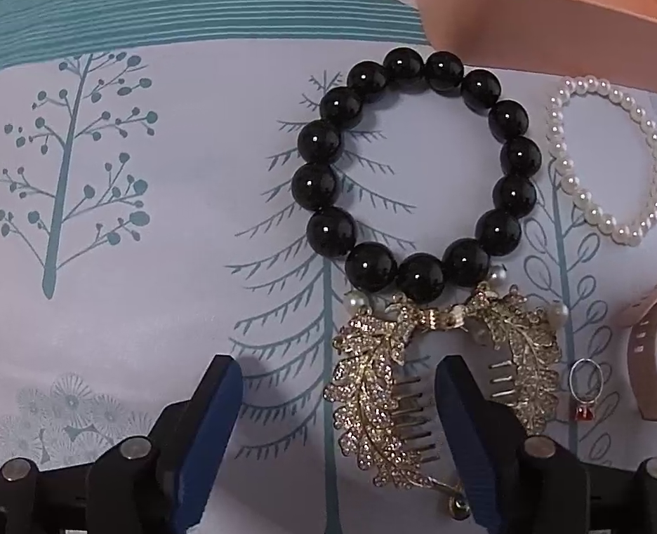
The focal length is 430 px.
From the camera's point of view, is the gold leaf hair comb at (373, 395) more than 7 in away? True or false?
false
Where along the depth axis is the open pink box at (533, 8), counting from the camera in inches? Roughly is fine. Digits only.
5
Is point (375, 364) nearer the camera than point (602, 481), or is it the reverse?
point (602, 481)
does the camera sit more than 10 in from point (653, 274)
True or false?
false
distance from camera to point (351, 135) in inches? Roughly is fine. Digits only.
6
